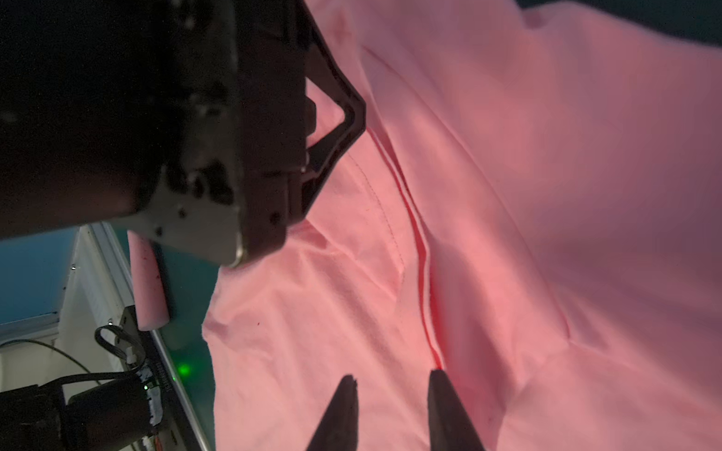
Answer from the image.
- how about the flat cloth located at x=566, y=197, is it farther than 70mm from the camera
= yes
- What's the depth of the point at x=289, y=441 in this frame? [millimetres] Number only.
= 236
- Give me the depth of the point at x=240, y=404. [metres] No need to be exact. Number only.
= 0.27
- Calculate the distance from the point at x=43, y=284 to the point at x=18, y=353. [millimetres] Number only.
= 158
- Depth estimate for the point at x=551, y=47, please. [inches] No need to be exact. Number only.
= 5
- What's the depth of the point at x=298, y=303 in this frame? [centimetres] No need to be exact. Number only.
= 22
